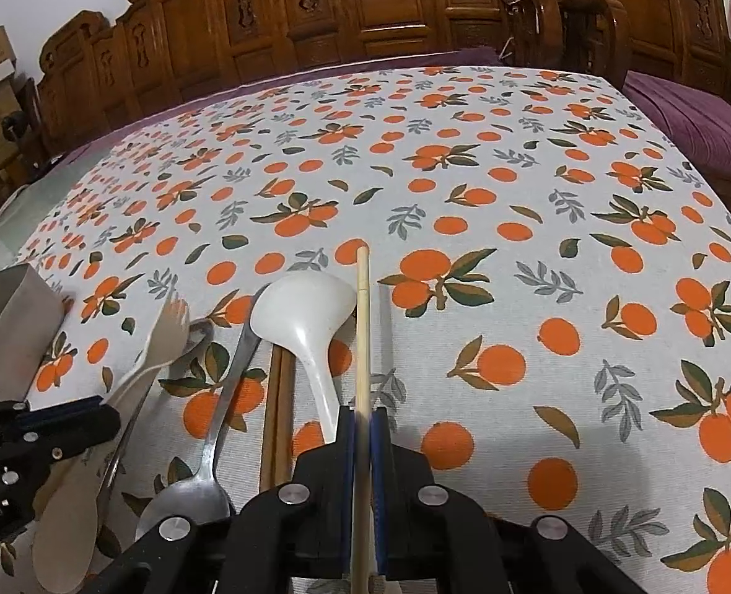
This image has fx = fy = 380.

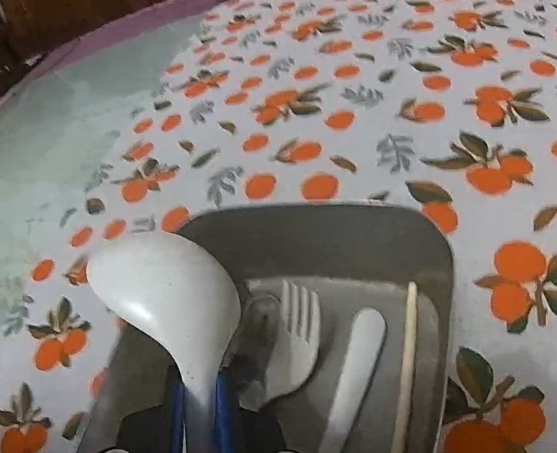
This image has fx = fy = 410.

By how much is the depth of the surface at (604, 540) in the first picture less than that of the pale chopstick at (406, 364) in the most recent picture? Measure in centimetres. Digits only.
6.0

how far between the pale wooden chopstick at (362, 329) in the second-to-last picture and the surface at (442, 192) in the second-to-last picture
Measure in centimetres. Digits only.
14.4

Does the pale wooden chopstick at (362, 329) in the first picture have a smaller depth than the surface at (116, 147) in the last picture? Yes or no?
Yes

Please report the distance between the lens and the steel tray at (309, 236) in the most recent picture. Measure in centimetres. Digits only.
17.7

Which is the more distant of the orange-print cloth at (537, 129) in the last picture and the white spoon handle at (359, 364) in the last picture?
orange-print cloth

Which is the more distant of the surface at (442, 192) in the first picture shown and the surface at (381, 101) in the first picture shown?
surface at (381, 101) in the first picture shown

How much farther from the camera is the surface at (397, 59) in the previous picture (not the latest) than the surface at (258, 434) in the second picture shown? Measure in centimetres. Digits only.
84.7

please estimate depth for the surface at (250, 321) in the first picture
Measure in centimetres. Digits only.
19.1

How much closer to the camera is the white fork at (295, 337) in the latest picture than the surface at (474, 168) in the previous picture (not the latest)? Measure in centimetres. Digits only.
9.7

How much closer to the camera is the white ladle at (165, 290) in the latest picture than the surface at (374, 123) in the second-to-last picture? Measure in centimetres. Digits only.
22.6

